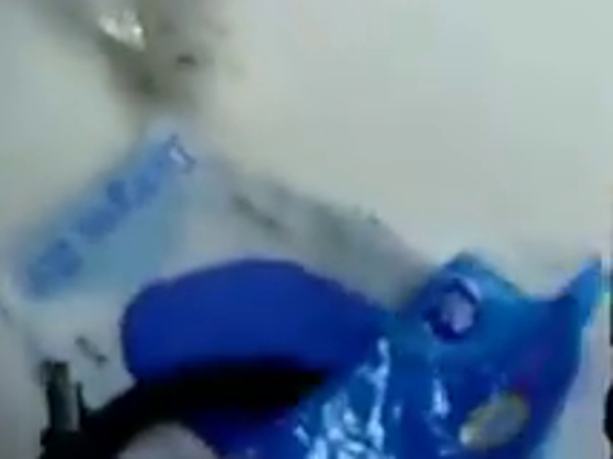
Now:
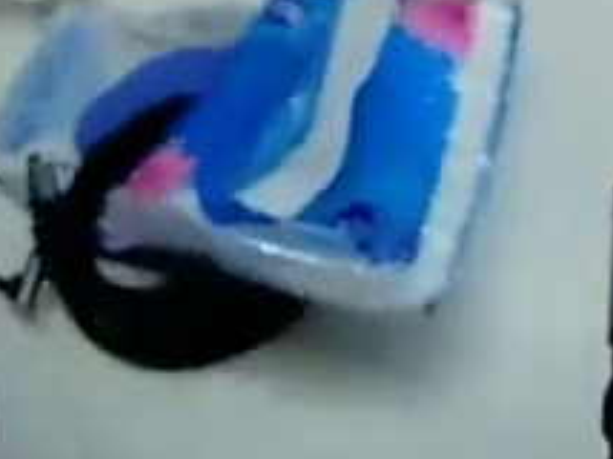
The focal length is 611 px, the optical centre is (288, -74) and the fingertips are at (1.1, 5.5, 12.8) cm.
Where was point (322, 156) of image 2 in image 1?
out of view
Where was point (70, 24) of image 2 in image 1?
[161, 143]
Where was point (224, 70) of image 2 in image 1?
[348, 357]
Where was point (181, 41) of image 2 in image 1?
[297, 250]
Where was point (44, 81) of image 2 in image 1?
[104, 212]
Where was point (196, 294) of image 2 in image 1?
out of view
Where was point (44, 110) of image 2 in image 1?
[93, 253]
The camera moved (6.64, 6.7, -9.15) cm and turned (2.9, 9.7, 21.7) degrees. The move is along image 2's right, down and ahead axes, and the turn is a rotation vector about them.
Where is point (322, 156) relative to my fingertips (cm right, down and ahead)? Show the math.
Same point in image 1: out of view, so can't triangulate
Depth: about 13.9 cm
Right of the camera: about 0.8 cm
Down from the camera: about 5.5 cm
From the fingertips = (right, down, depth) - fingertips = (0.8, 5.5, 13.9) - (1.1, 5.5, 12.8) = (-0.3, 0.0, 1.1) cm
Between the fingers? maybe
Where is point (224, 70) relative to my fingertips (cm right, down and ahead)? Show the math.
Same point in image 1: (348, 357)
Lens distortion: too large to triangulate
Depth: about 22.5 cm
Right of the camera = (x - centre x) * depth / focal length = (224 - 288) * 22.5 / 611 = -2.4 cm
Down from the camera = (y - centre y) * depth / focal length = (70 - (-74)) * 22.5 / 611 = 5.3 cm
From the fingertips = (right, down, depth) - fingertips = (-2.4, 5.3, 22.5) - (1.1, 5.5, 12.8) = (-3.5, -0.2, 9.7) cm
Between the fingers? no
